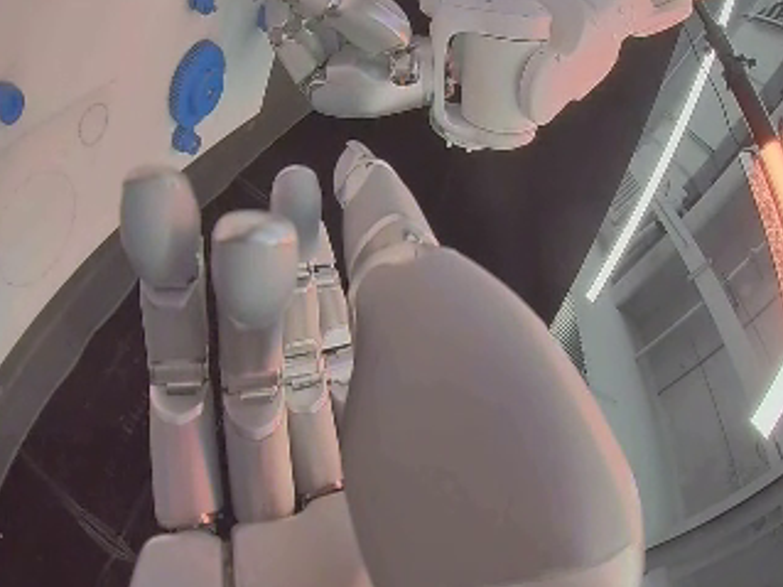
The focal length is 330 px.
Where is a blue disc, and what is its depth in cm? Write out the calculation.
Location: (197, 89)
Edge pixels: (192, 127), (202, 41)
Size in the image = sqrt((202 - 192)^2 + (127 - 41)^2) = 87 px
Physical size: about 5.7 cm
Distance from the camera = focal length * physical size / size in the image = 330 * 5.7 / 87 = 21.6 cm
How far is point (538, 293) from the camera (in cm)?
133.5
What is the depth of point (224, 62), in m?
0.237
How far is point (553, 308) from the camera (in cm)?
135.1
